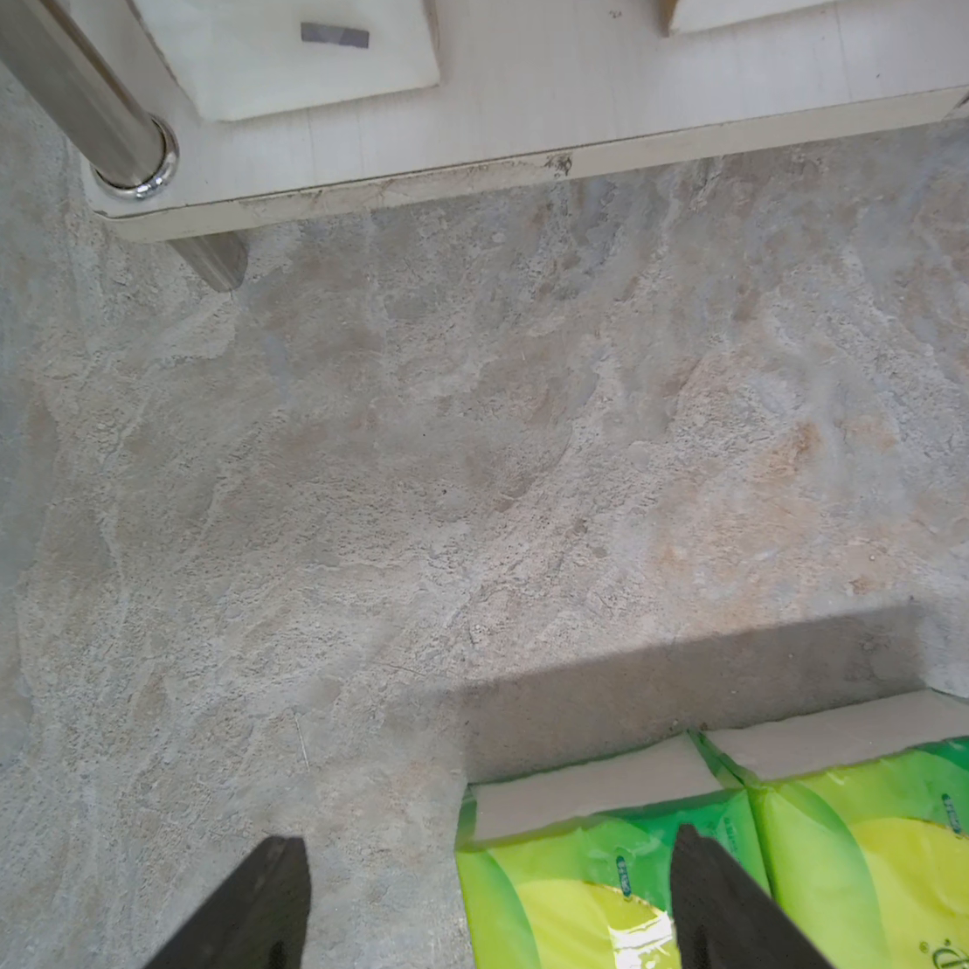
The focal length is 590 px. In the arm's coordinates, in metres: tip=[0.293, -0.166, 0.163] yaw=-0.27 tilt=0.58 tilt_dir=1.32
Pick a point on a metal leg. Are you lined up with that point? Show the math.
Metal leg: pixel (64, 57)
Spot straight below the gripper: (499, 696)
Error right in the picture: about -0.115 m
Error up in the picture: about 0.176 m
Picture right, in the arm's axes = (cos(yaw), sin(yaw)) = (cos(-0.27), sin(-0.27)) = (0.964, -0.267)
Picture up, in the arm's axes = (-sin(yaw), cos(yaw)) = (0.267, 0.964)
Move = error right * picture right + error up * picture up = -0.115 * (0.964, -0.267) + 0.176 * (0.267, 0.964) = (-0.064, 0.200) m
New position = tip + move = (0.293, -0.166) + (-0.064, 0.200) = (0.229, 0.034) m
Distance to move = sqrt((-0.064)^2 + 0.200^2) = 0.210 m
Lined up (within 0.02 m)? 0.210 >= 0.02, so no
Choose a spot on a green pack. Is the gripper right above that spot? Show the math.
Green pack: pixel (564, 836)
Spot straight below the gripper: (499, 696)
Error right in the picture: about 0.020 m
Error up in the picture: about -0.030 m
Picture right, in the arm's axes = (cos(yaw), sin(yaw)) = (cos(-0.27), sin(-0.27)) = (0.964, -0.267)
Picture up, in the arm's axes = (-sin(yaw), cos(yaw)) = (0.267, 0.964)
Move = error right * picture right + error up * picture up = 0.020 * (0.964, -0.267) + (-0.030) * (0.267, 0.964) = (0.011, -0.034) m
New position = tip + move = (0.293, -0.166) + (0.011, -0.034) = (0.304, -0.200) m
Distance to move = sqrt(0.011^2 + (-0.034)^2) = 0.036 m
Lined up (within 0.02 m)? 0.036 >= 0.02, so no
